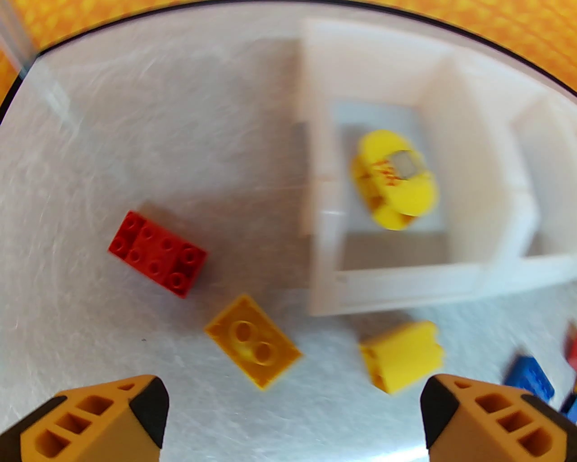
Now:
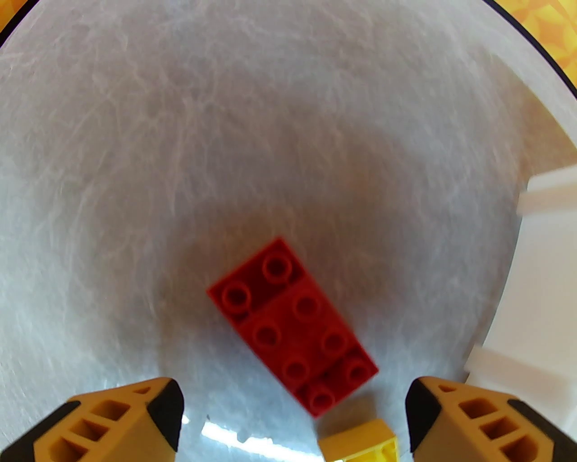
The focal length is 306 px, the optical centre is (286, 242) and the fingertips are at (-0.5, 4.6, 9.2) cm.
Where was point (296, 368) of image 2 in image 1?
[155, 267]
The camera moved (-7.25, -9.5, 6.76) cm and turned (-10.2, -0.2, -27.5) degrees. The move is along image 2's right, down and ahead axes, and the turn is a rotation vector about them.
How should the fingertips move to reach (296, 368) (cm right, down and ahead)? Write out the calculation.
Same point in image 1: (155, 267)
Lens distortion: small
Without the rotation = (155, 267) rotated by (10.2, 0.2, 27.5) degrees = (170, 150)
Shift in y = 150 − 368 = -218 px
Pixels from centre = 150 − 242 = -92 px
Depth = (focal length × move down − pixels from centre × move ahead) / shift = (306 × (-9.5) − (-92) × 6.76) / (-218) = (-2907 − (-621.92)) / (-218) = -2285.08 / (-218) = 10.5 cm
Right of the camera ≈ 0.4 cm
Down from the camera ≈ 4.6 cm
Offset = (right, down, depth) − fingertips = (0.4, 4.6, 10.5) − (-0.5, 4.6, 9.2) = (0.9, 0.0, 1.3) cm
Between the fingers? maybe
